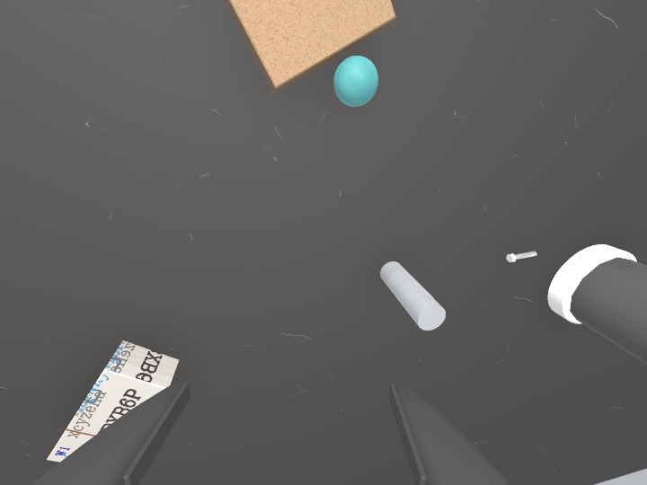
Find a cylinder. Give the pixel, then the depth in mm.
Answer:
(412, 296), 202 mm

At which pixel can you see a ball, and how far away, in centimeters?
(356,81), 16.3 centimeters

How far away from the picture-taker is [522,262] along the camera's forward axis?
0.281 m

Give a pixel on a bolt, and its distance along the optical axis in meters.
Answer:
[519,256], 0.270 meters

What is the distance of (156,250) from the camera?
205 mm

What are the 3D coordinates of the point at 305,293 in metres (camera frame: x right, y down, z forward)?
(-0.015, 0.045, 0.244)

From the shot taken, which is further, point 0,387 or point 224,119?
point 0,387

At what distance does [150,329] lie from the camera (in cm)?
22.8

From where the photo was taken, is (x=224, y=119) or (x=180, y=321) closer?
(x=224, y=119)

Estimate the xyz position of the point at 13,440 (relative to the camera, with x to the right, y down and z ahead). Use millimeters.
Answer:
(-272, 173, 243)

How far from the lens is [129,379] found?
206mm

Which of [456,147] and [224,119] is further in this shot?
[456,147]

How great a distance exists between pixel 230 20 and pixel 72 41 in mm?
86

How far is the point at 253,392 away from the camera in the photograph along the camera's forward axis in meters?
0.277

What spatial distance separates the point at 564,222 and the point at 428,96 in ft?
0.641

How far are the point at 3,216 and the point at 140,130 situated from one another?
10.5 centimetres

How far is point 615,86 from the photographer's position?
0.227 meters

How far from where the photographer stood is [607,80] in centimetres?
22.3

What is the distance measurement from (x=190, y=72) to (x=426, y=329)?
22.6cm

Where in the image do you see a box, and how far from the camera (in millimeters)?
(116, 393), 209 millimeters

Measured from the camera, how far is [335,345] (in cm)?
27.4
